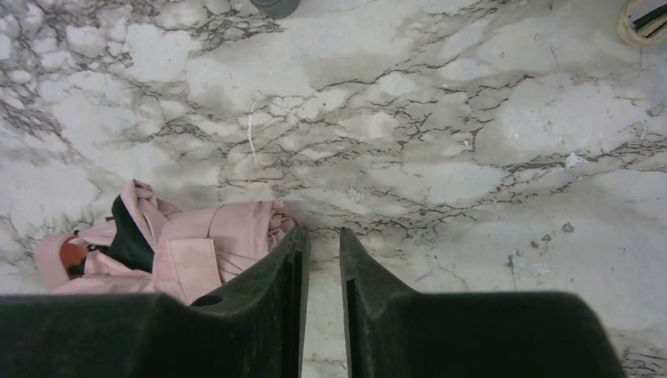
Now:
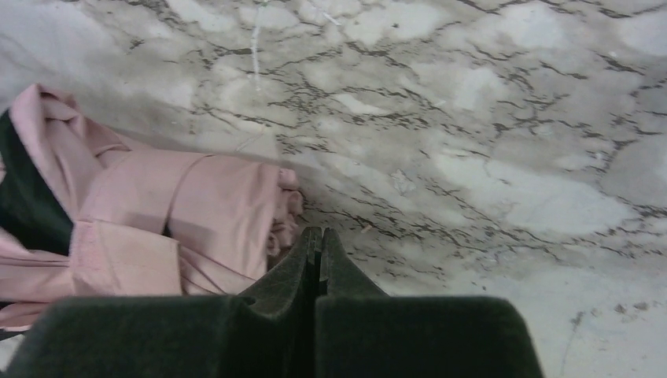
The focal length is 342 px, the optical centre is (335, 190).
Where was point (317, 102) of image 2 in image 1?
[291, 159]
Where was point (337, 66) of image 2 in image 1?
[298, 135]
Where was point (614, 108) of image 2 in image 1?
[460, 113]
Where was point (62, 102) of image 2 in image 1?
[145, 189]
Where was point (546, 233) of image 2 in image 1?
[458, 202]
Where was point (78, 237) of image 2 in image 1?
[156, 258]
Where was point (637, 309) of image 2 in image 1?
[545, 241]
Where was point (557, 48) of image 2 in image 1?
[414, 91]
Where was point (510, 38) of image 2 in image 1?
[387, 93]
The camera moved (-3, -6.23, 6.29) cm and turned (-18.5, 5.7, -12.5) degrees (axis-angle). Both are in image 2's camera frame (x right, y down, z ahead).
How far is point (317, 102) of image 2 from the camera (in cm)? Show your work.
Same point in image 1: (291, 159)
Lens distortion: small
Without the rotation = (291, 159) rotated by (18.5, -5.7, 12.5) degrees = (272, 25)
Shift in y = 25 - 102 = -77 px
Pixels from centre = 25 - 190 = -165 px
Depth = (focal length * move down - pixels from centre * move ahead) / shift = (342 * (-6.23) - (-165) * 6.29) / (-77) = (-2130.66 - (-1037.85)) / (-77) = -1092.81 / (-77) = 14.2 cm
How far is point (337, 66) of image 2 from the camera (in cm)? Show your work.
Same point in image 1: (298, 135)
Lens distortion: small
Without the rotation = (298, 135) rotated by (18.5, -5.7, 12.5) degrees = (284, -2)
Shift in y = -2 - 66 = -68 px
Pixels from centre = -2 - 190 = -192 px
Depth = (focal length * move down - pixels from centre * move ahead) / shift = (342 * (-6.23) - (-192) * 6.29) / (-68) = (-2130.66 - (-1207.68)) / (-68) = -922.98 / (-68) = 13.6 cm
